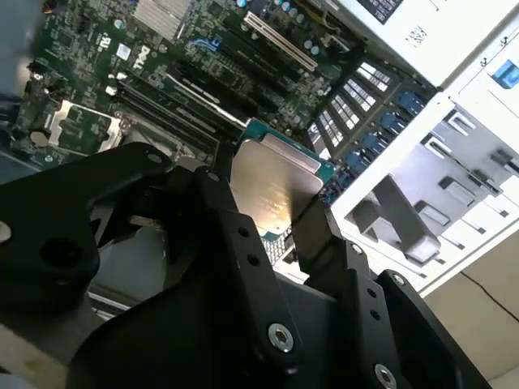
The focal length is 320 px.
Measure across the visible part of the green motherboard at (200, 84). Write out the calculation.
Actual size ≈ 33.7 cm
Edge pixels: (27, 84), (334, 84)
Size in pixels = 334 - 27 = 307 px
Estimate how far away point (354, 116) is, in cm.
28.9
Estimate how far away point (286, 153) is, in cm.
13.6
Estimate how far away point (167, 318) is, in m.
0.06
